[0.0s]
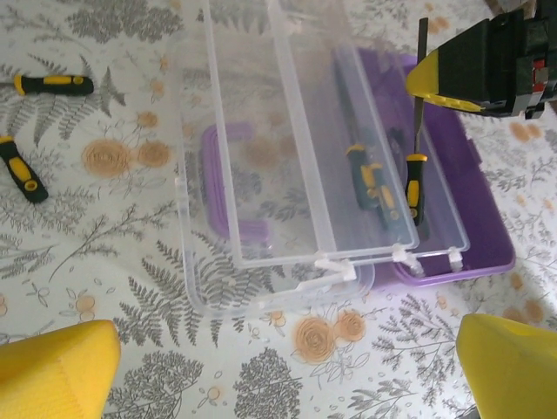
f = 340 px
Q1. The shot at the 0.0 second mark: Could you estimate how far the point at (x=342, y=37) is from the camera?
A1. About 29 centimetres.

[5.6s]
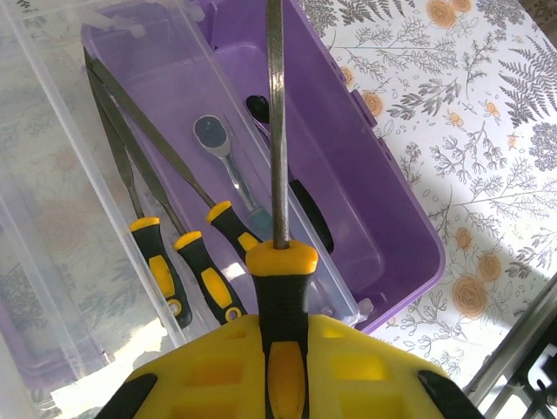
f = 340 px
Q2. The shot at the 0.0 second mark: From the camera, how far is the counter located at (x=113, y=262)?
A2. That's 28 centimetres.

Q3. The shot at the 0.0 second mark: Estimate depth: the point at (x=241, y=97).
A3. About 39 centimetres.

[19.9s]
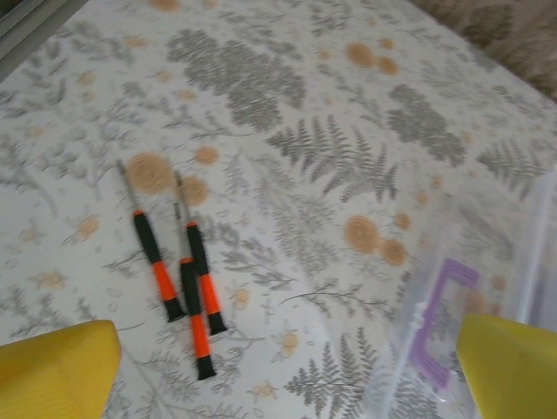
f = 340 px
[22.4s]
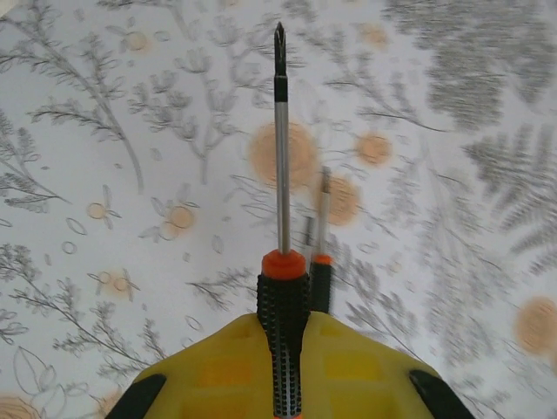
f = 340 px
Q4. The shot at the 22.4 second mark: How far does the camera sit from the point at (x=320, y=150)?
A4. That's 20 centimetres.

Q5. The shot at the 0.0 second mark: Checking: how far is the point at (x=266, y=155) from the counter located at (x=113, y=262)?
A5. About 18 centimetres.

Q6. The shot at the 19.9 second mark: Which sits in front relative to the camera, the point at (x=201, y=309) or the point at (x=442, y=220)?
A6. It's the point at (x=201, y=309).

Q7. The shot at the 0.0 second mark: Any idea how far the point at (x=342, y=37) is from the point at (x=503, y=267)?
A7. Estimated: 26 centimetres.

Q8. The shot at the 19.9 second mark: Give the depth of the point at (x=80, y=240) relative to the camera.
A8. The point at (x=80, y=240) sits about 27 centimetres away.

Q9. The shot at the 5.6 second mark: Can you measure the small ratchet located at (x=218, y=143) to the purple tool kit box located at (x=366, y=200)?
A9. approx 13 centimetres

